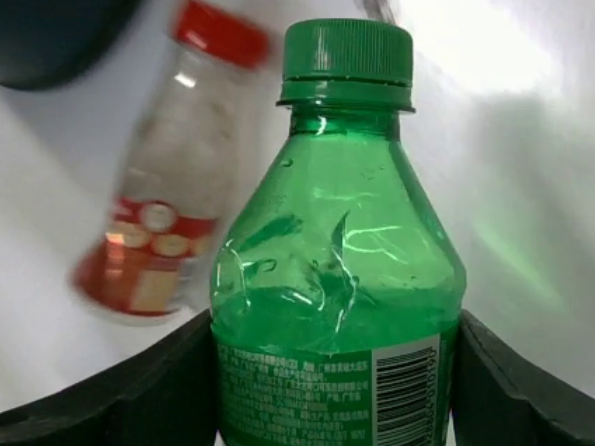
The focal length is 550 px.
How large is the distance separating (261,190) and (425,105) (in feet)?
0.409

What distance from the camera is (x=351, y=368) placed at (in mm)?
108

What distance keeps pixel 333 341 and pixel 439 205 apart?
137 millimetres

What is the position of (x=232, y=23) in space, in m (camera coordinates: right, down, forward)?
(-0.027, -0.084, 0.239)

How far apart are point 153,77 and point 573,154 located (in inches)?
8.45

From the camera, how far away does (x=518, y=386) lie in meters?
0.086

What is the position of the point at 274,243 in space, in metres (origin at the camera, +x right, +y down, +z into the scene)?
(-0.005, 0.004, 0.116)

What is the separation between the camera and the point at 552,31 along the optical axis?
0.654ft

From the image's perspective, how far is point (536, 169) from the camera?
0.208 m

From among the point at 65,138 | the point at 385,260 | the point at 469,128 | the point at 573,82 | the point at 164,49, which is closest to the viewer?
the point at 385,260

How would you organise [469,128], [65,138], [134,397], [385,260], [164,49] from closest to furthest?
[134,397] < [385,260] < [469,128] < [164,49] < [65,138]

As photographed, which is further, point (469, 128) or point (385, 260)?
point (469, 128)

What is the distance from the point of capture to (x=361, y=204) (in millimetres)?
117

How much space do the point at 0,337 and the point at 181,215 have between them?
0.800ft

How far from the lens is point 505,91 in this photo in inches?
8.29

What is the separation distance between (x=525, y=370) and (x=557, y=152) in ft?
0.444

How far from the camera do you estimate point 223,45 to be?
23.8 centimetres

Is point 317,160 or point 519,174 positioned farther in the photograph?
point 519,174

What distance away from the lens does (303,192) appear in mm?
118

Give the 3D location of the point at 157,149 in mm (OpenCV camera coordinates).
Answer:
(-60, -32, 248)

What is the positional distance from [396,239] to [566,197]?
0.121 m

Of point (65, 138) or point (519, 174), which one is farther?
point (65, 138)

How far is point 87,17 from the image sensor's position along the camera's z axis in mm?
283
